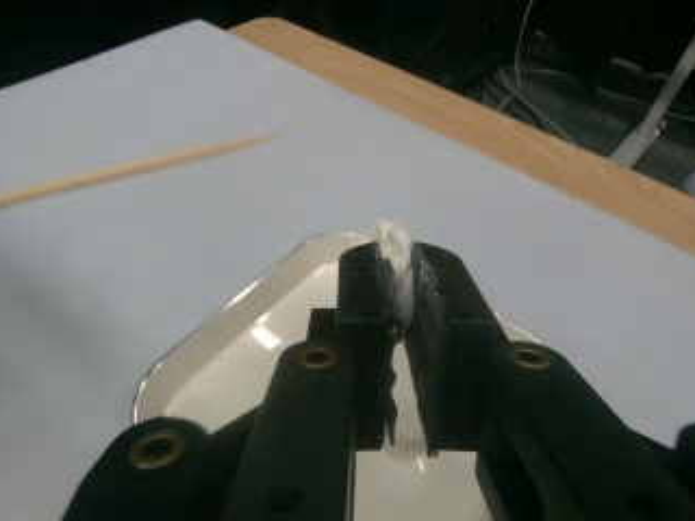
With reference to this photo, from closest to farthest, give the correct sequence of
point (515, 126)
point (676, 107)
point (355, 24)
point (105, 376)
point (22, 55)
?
point (105, 376) → point (515, 126) → point (22, 55) → point (355, 24) → point (676, 107)

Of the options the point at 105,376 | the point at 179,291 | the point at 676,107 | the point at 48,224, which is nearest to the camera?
the point at 105,376

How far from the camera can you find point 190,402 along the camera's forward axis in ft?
0.697

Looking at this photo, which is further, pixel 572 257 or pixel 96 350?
pixel 572 257

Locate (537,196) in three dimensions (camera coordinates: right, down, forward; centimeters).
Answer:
(13.1, -4.4, 32.5)

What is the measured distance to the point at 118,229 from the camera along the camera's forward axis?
28.3 cm

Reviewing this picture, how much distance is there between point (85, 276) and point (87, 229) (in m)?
0.038

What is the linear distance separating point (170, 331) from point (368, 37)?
1.493 metres

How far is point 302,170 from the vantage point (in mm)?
330

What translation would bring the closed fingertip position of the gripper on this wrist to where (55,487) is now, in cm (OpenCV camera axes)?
(-12.6, 8.5, 7.6)

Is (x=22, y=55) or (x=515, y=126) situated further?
(x=22, y=55)

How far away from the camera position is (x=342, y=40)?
1.516m

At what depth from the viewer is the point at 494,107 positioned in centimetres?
159.9

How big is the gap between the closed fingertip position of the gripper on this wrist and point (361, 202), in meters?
0.203

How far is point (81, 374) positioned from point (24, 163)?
0.590 ft

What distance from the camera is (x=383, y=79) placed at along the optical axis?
460 millimetres

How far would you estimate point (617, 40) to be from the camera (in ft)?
4.482

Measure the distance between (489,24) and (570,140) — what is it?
18.30 inches

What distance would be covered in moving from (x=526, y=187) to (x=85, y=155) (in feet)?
1.012

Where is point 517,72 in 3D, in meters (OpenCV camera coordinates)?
(0.590, -0.650, 1.623)

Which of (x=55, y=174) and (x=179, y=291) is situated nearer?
(x=179, y=291)

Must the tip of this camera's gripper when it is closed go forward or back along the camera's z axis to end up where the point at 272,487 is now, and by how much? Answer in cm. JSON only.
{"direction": "back", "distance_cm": 6.4}

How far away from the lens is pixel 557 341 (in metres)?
0.247

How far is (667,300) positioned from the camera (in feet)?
0.886

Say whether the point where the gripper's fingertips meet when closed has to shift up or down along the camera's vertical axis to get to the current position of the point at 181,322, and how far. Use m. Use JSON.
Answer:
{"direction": "down", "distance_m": 0.025}

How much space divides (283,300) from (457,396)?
18.3 centimetres

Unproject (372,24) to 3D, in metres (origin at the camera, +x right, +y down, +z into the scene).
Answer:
(0.079, -0.743, 1.483)
